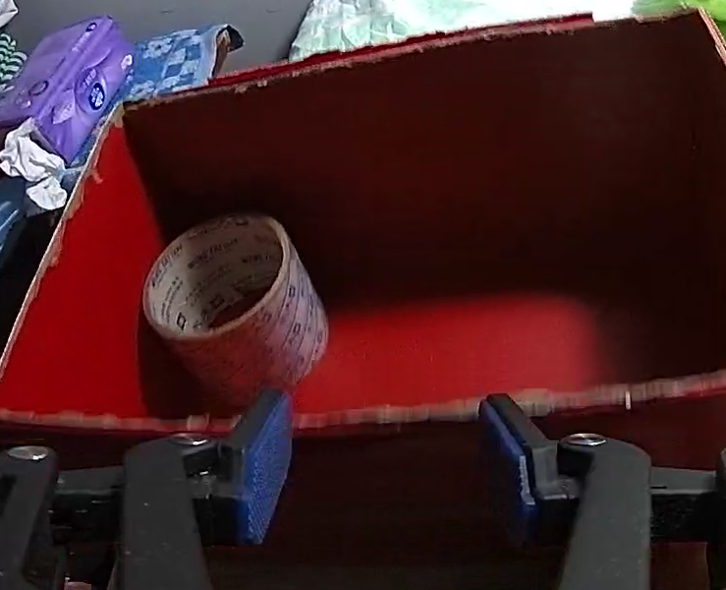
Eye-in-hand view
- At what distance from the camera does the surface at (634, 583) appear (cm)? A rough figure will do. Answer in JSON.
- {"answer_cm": 6}
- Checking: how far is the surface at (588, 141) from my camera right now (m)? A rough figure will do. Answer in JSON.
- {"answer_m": 0.34}
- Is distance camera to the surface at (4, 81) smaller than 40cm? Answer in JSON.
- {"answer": false}
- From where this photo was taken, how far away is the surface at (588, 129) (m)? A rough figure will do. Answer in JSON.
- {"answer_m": 0.34}
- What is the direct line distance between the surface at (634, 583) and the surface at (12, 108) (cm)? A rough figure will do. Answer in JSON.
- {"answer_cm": 64}
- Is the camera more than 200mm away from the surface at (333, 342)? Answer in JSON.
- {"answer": true}
